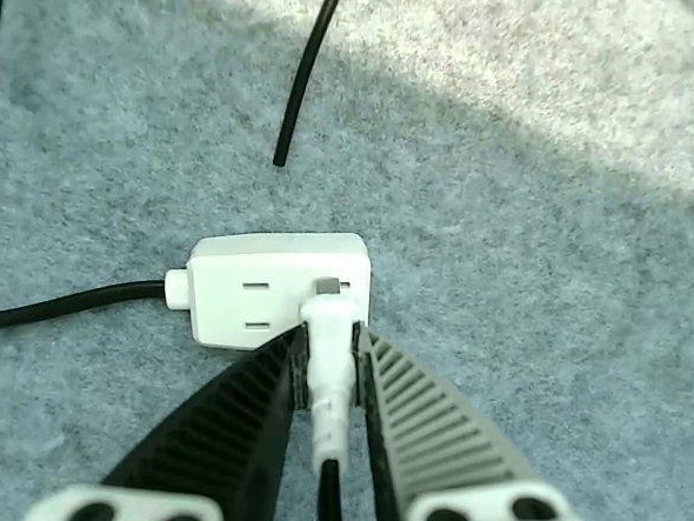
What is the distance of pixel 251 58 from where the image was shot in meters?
0.142

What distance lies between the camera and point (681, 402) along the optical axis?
0.190 metres

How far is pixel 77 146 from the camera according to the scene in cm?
14.4

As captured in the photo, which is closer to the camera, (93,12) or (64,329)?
(93,12)

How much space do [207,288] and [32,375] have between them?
0.225 feet

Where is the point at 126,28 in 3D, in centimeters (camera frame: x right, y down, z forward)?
(-5.6, -5.9, 13.7)

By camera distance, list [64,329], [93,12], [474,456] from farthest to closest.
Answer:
[64,329]
[93,12]
[474,456]

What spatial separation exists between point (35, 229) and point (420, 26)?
0.395 feet

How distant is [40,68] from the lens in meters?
0.138

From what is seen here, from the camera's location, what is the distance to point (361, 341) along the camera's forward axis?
4.92 inches

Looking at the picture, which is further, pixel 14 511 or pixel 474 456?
pixel 14 511

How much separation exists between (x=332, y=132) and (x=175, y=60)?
0.147 ft

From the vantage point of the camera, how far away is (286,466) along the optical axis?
182 mm

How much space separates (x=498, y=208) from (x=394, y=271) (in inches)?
1.43

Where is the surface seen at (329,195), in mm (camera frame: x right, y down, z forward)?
(-5, -19, 155)

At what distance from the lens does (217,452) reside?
0.090 metres

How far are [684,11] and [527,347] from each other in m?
0.108

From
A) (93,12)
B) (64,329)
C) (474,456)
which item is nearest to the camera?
(474,456)

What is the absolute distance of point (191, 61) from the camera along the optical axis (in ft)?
0.462

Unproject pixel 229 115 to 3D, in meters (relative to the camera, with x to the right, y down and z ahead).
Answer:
(-0.032, -0.040, 0.146)

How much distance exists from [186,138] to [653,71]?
13.3 centimetres

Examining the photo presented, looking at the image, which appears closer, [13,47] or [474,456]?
[474,456]

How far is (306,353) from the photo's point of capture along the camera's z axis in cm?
12.6
